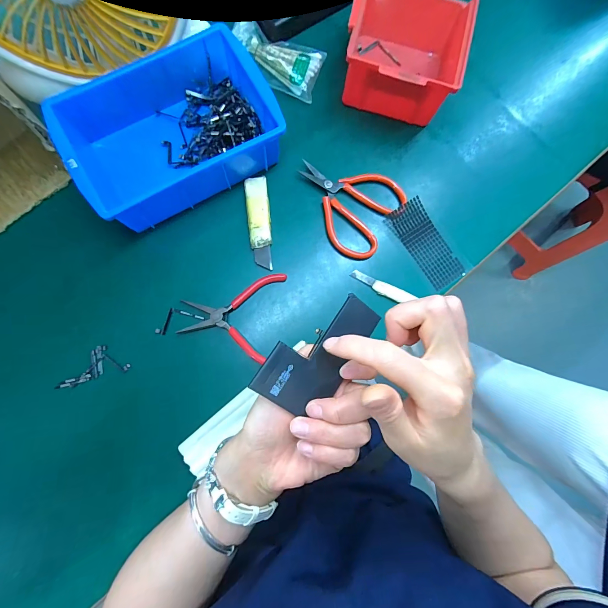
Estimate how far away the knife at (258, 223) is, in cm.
35.0
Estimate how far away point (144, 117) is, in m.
0.296
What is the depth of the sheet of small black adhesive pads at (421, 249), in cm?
35.9
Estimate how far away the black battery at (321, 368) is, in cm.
22.5
